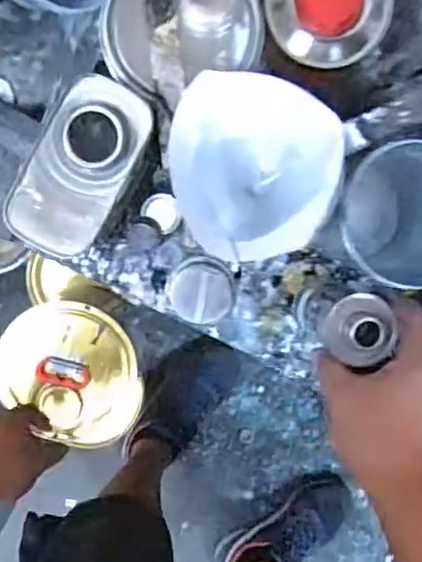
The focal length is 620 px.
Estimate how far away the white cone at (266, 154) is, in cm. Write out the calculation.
Opposite edges: (251, 72), (251, 262)
True span ≈ 13.2 cm
Span in the image = 262 - 72 = 190 px
Depth = focal length * true span / span in the image = 620 * 13.2 / 190 = 43.1 cm
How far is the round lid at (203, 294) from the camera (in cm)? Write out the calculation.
Opposite edges: (199, 256), (199, 325)
True span ≈ 6.4 cm
Span in the image = 325 - 256 = 69 px
Depth = focal length * true span / span in the image = 620 * 6.4 / 69 = 57.5 cm
